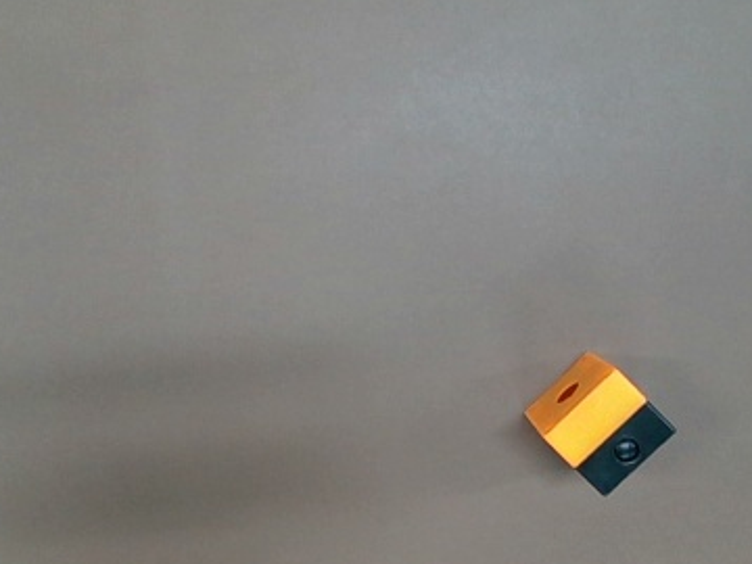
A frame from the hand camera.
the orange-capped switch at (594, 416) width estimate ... 3.3 in
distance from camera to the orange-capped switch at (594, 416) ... 22.6 in
